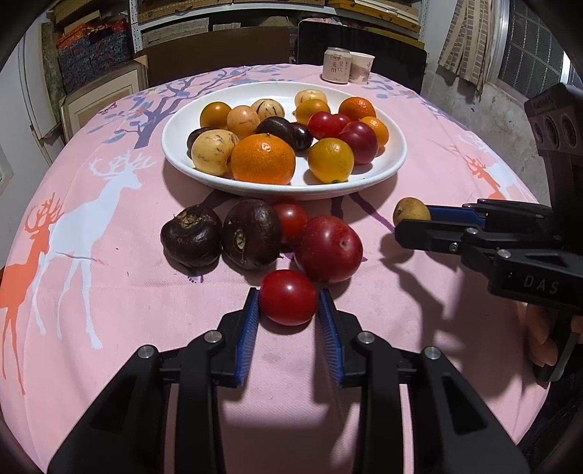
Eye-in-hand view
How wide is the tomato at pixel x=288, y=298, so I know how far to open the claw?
Approximately 29 mm.
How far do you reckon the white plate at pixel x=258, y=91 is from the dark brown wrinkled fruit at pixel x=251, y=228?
Approximately 262 mm.
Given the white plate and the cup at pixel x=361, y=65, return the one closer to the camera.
The white plate.
